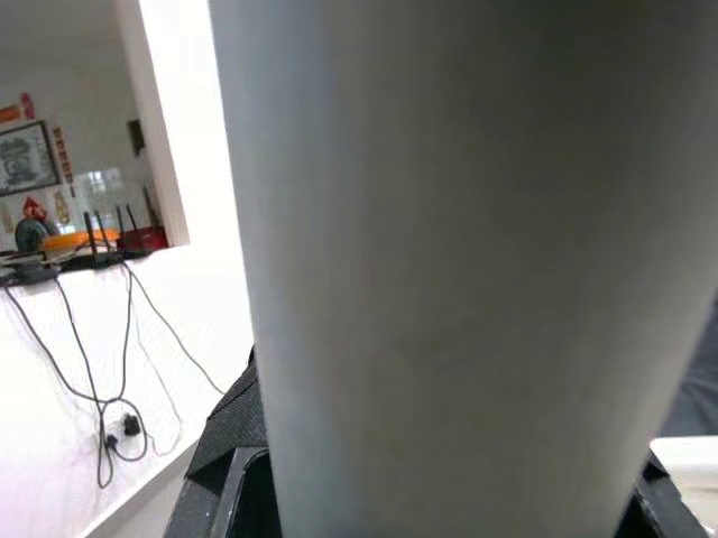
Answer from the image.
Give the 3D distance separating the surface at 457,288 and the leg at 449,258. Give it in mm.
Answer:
I get 3 mm.
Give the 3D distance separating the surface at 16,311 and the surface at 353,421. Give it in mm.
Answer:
I get 1377 mm.
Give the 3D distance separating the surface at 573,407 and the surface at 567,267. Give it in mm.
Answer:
I get 16 mm.
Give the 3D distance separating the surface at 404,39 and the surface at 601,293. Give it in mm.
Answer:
I get 34 mm.
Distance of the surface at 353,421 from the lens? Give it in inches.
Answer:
About 2.1 in.
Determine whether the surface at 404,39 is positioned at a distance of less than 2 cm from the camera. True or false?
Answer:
False.
